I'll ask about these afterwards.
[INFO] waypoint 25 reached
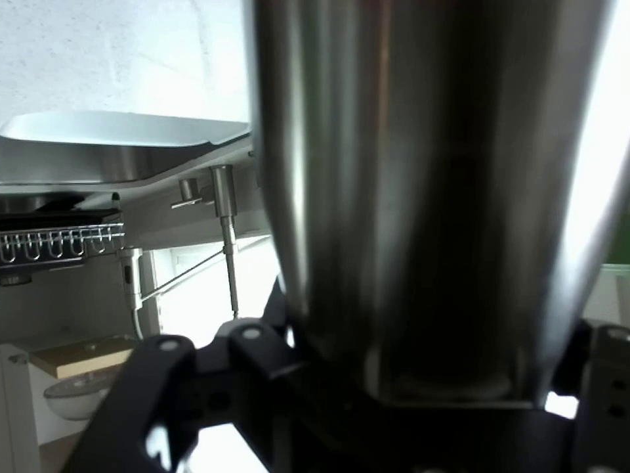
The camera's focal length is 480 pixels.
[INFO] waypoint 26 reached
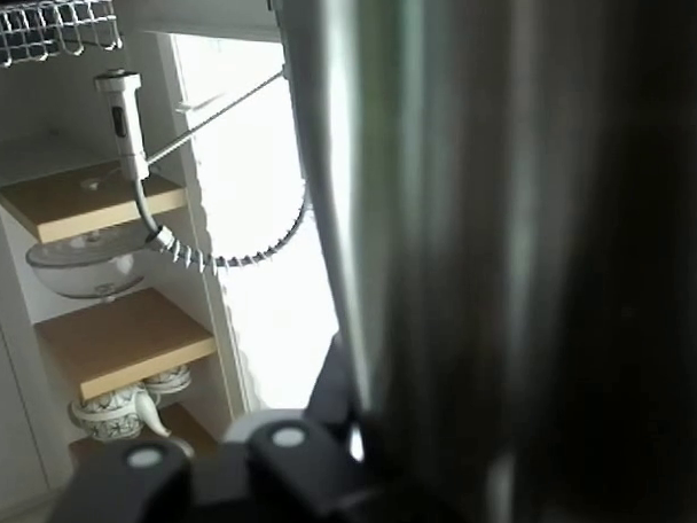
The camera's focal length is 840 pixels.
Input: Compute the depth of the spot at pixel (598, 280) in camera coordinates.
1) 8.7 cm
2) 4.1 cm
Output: 1)
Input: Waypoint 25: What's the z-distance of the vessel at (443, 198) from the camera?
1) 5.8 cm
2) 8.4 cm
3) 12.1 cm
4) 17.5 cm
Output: 2)
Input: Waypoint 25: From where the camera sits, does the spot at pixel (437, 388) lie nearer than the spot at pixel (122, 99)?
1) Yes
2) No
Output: 1)
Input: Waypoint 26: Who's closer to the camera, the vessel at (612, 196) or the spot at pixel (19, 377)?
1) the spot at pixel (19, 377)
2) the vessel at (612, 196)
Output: 2)
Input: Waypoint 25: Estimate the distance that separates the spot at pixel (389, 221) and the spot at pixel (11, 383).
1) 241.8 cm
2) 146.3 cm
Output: 1)
